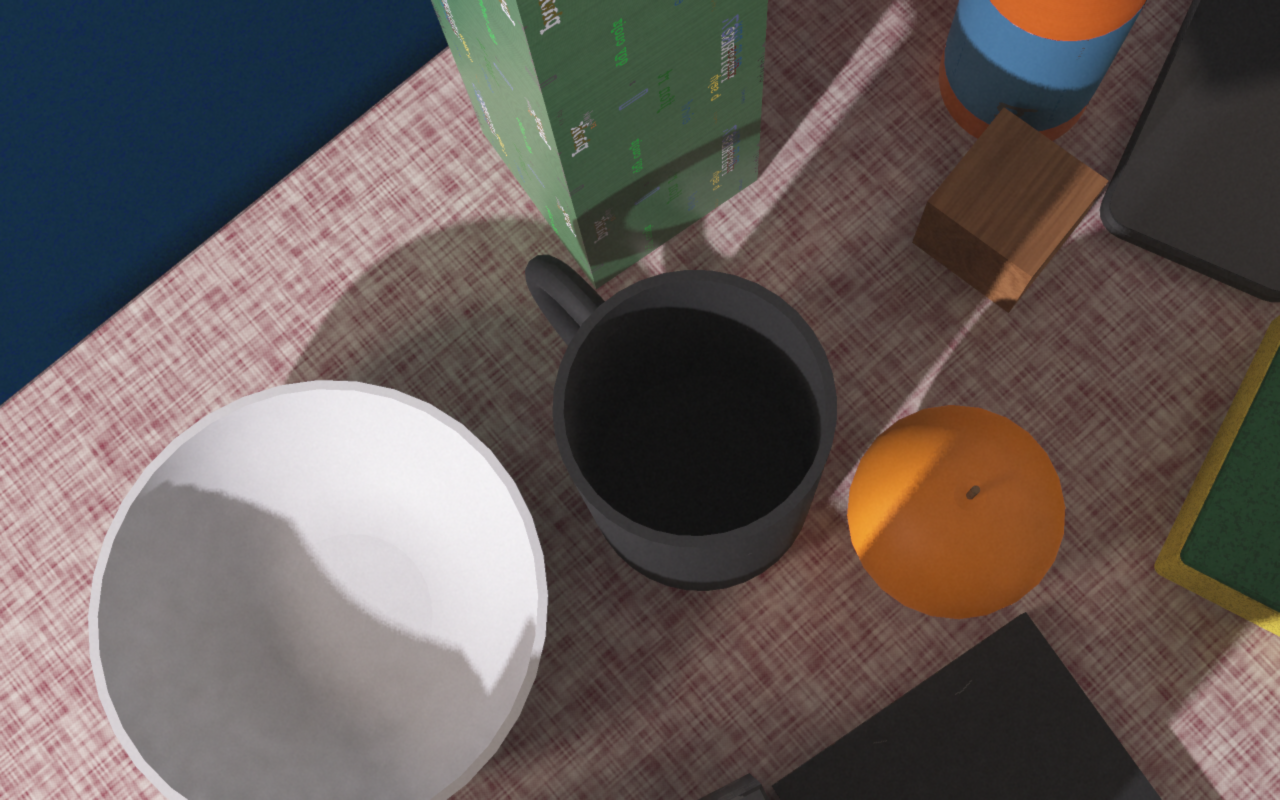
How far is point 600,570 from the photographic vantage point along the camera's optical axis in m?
0.510

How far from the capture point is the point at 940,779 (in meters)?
0.480

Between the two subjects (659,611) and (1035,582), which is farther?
(659,611)

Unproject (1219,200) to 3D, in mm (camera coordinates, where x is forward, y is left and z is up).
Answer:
(518, -197, 68)

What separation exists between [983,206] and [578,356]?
15.5cm

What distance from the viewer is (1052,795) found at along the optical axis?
1.564 ft

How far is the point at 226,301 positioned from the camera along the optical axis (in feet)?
1.766

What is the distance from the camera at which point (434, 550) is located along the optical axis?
51.0 cm

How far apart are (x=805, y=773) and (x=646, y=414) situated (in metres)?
0.128

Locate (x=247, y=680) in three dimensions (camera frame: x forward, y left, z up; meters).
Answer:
(0.503, 0.129, -0.092)

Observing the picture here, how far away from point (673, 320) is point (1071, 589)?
0.165 m

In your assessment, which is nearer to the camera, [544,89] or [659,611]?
[544,89]

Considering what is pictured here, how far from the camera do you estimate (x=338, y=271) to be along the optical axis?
1.767 feet

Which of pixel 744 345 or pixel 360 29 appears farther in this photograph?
pixel 360 29

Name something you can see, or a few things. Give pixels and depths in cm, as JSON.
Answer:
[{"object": "block", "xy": [1007, 209], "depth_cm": 48.8}, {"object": "bowl", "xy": [318, 602], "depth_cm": 50.9}]

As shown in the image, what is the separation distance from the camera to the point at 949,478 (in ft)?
1.475

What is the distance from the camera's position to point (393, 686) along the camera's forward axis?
501mm

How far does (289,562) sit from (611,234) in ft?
0.506
